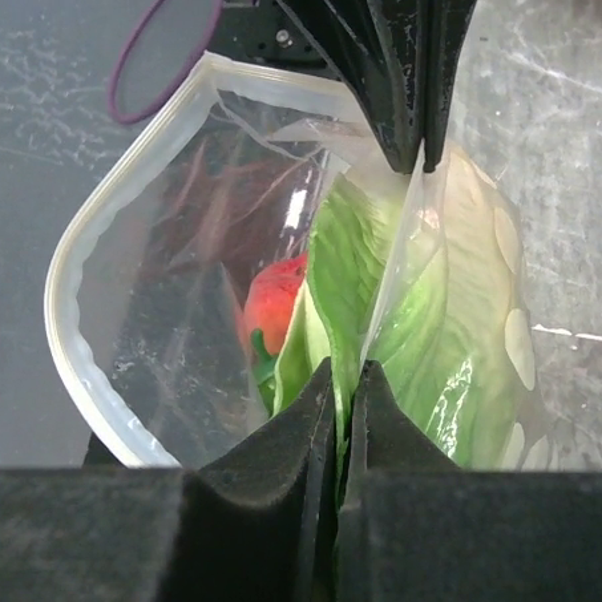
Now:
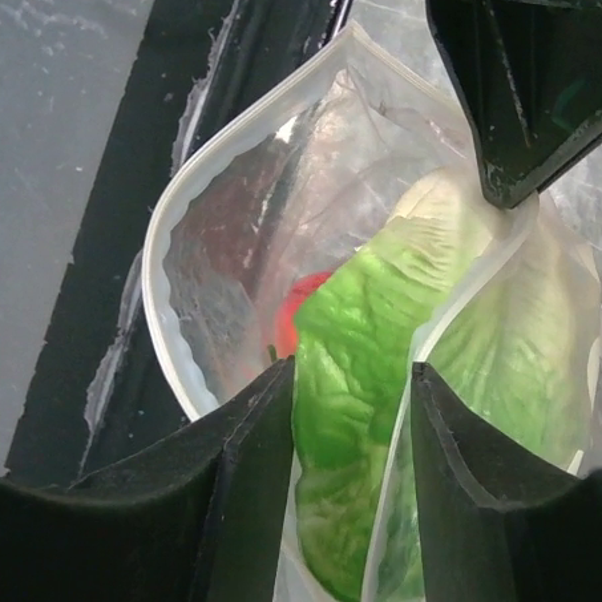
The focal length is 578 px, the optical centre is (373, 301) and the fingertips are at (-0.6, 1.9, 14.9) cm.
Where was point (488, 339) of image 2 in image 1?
[430, 325]
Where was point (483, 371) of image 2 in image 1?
[426, 357]
